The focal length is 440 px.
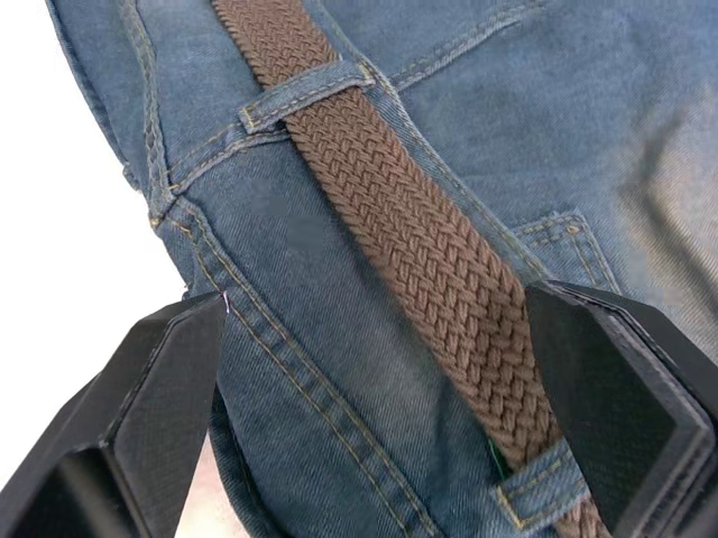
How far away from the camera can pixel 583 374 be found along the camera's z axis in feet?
0.24

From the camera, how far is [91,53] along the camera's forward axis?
180mm

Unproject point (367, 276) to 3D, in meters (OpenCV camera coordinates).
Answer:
(0.002, 0.003, 0.126)

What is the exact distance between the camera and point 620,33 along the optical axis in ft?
0.48

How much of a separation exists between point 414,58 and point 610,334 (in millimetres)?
125

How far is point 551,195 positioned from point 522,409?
0.06 m

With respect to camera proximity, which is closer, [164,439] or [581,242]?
[164,439]

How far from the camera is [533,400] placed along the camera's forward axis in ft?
0.32

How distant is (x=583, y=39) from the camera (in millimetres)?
147

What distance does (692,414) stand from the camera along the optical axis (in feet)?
0.18

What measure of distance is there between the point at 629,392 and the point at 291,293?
0.09m

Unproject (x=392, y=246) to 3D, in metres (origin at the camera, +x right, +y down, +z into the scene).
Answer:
(0.009, -0.006, 0.120)

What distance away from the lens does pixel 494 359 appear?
0.11 metres

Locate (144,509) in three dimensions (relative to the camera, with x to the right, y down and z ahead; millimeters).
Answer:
(-31, 34, 61)

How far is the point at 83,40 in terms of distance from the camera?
18.3 centimetres

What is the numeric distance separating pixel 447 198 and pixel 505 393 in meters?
0.06

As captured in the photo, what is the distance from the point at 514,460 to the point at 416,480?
0.078 feet

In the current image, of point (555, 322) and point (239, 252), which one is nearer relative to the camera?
point (555, 322)

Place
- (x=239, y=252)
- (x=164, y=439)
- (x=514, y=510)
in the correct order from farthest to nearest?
(x=239, y=252), (x=514, y=510), (x=164, y=439)

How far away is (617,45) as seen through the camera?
5.74 inches

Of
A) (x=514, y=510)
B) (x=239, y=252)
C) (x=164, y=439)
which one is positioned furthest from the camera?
(x=239, y=252)

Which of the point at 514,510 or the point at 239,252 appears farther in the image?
the point at 239,252

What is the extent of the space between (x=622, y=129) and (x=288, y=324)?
0.11 m
